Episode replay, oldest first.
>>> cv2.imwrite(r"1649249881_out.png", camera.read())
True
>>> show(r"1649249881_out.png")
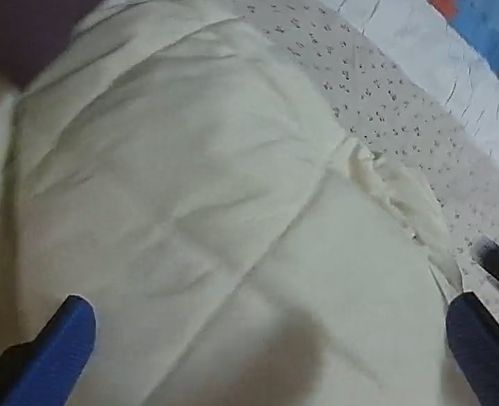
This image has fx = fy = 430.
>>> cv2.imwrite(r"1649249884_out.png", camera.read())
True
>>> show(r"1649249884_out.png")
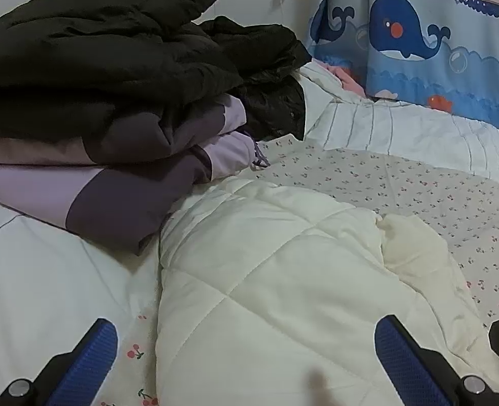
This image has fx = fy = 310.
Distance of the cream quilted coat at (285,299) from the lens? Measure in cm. 17.1 centimetres.
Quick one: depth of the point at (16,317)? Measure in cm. 17.3 centimetres.
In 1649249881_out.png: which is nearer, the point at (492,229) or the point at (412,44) The point at (492,229).
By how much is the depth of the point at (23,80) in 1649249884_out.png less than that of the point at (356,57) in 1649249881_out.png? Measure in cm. 38.9 centimetres.
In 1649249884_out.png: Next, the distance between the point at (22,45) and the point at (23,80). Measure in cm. 3.1 centimetres.
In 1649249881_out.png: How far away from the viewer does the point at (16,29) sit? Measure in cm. 12.2 centimetres.
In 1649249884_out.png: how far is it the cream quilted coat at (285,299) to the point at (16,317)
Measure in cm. 19.8 centimetres.
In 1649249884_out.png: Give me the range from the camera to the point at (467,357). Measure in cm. 15.6 centimetres.
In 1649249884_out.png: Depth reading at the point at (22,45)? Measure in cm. 17.9 centimetres.
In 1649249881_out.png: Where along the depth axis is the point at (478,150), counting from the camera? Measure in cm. 75.3 centimetres.
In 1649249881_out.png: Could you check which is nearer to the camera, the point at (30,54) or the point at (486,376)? The point at (486,376).
